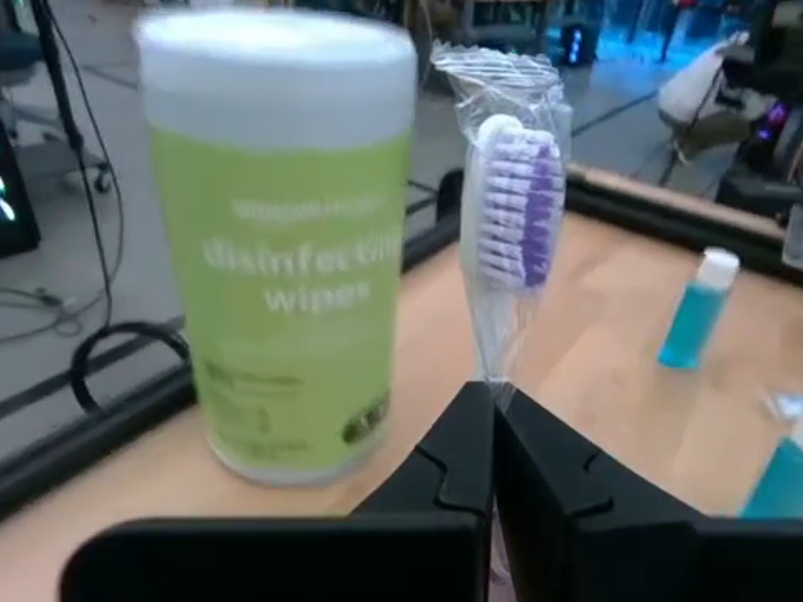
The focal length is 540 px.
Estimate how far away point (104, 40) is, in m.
4.82
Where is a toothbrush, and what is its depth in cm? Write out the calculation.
Position in the image: (516, 178)
Edge pixels: (460, 243), (551, 256)
Apparent span = sqrt((551 - 460)**2 + (256 - 243)**2) = 92 px
True span ~ 1.7 cm
Distance = focal length * true span / apparent span = 540 * 1.7 / 92 = 10.0 cm
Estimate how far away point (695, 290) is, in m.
0.38
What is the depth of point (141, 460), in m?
0.29
